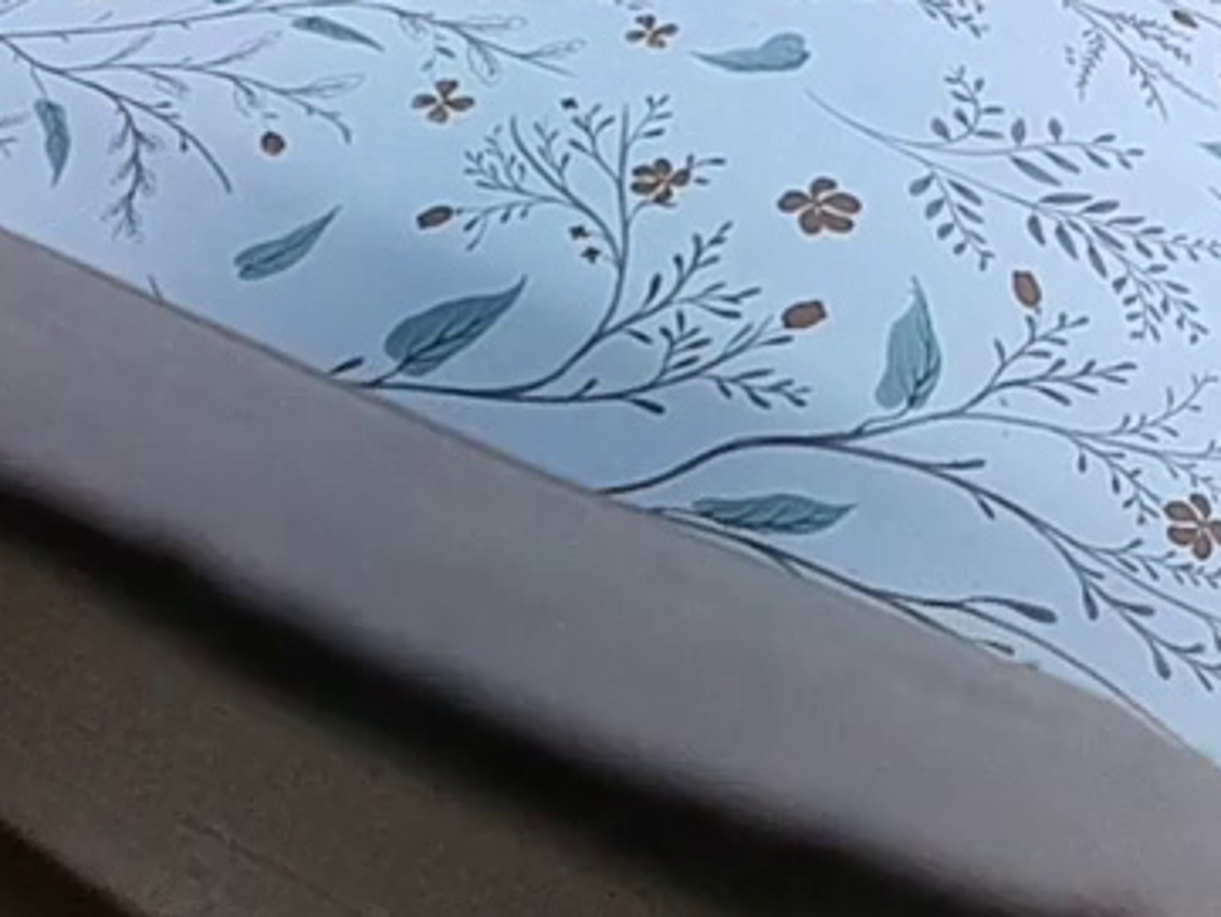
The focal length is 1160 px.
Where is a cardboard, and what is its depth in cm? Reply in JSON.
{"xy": [969, 854], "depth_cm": 17.9}
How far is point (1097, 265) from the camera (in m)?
0.243
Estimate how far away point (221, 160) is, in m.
0.255
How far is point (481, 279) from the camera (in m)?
0.238
